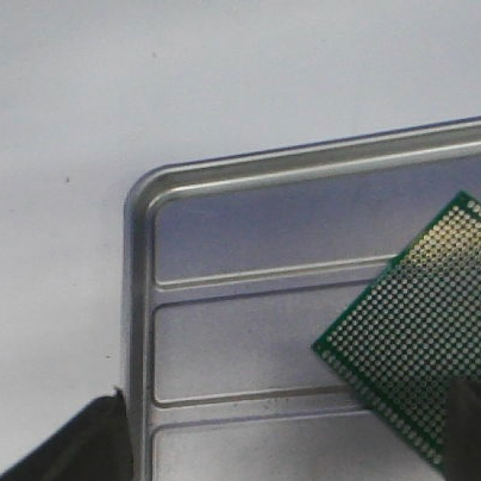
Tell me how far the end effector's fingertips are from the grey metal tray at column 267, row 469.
approx. 8.6 centimetres
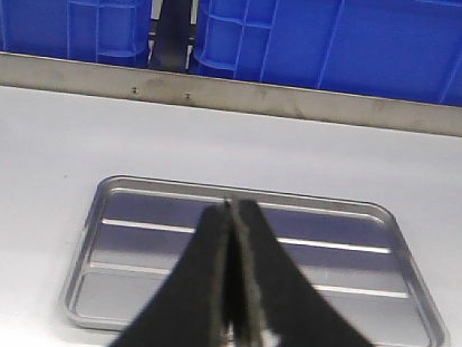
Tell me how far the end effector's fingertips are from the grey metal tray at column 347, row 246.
approx. 32.1 centimetres
